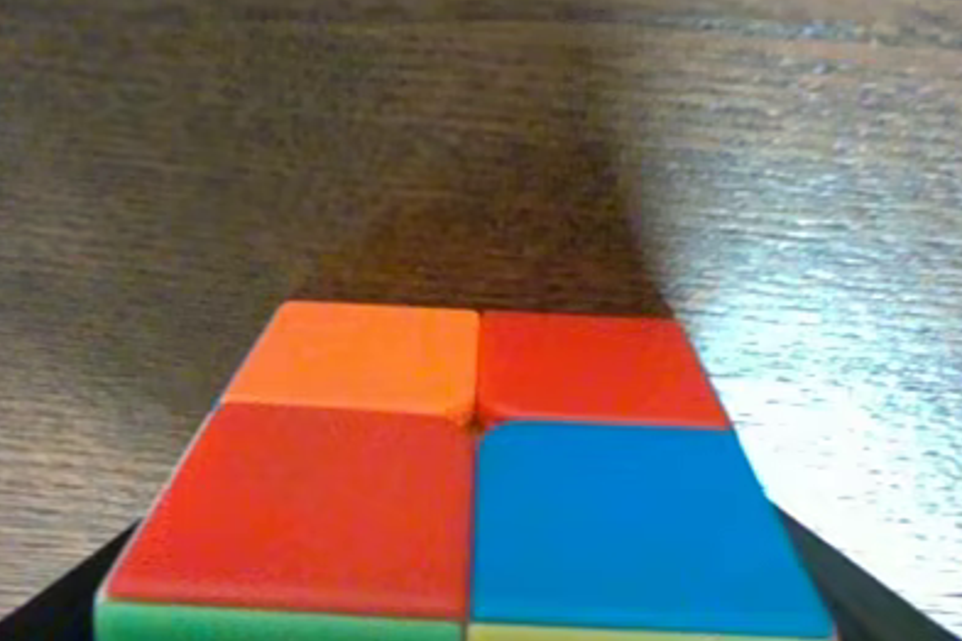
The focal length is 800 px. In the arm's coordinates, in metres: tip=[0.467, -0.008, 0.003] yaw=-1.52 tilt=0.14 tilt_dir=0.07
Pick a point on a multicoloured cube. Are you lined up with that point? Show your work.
Multicoloured cube: at (466, 492)
Where the gripper would land: (476, 460)
Error right in the image ≈ 0.000 m
Error up in the image ≈ 0.021 m (measured parallel to the ground, though from here the point appears below the landing spot)
Image right, in the arm's axes = (cos(yaw), sin(yaw)) = (cos(-1.52), sin(-1.52)) = (0.051, -0.999)
Image up, in the arm's axes = (-sin(yaw), cos(yaw)) = (0.999, 0.051)
Move = error right · image right + error up · image up = 0.000 · (0.051, -0.999) + 0.021 · (0.999, 0.051) = (0.021, 0.001) m
Goal = tip + move = (0.467, -0.008) + (0.021, 0.001) = (0.488, -0.007) m
Length of the move = √(0.021² + 0.001²) = 0.021 m
Lined up (within 0.02 m)? 0.021 ≥ 0.02, so no
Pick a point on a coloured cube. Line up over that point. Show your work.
Coloured cube: at (608, 370)
Where the gripper would land: (476, 460)
Error right in the image ≈ 0.014 m
Error up in the image ≈ 0.021 m
Image right, in the arm's axes = (cos(yaw), sin(yaw)) = (cos(-1.52), sin(-1.52)) = (0.051, -0.999)
Image up, in the arm's axes = (-sin(yaw), cos(yaw)) = (0.999, 0.051)
Move = error right · image right + error up · image up = 0.014 · (0.051, -0.999) + 0.021 · (0.999, 0.051) = (0.022, -0.013) m
Goal = tip + move = (0.467, -0.008) + (0.022, -0.013) = (0.489, -0.021) m
Length of the move = √(0.022² + (-0.013)²) = 0.026 m
Already lined up (within 0.02 m)? 0.026 ≥ 0.02, so no
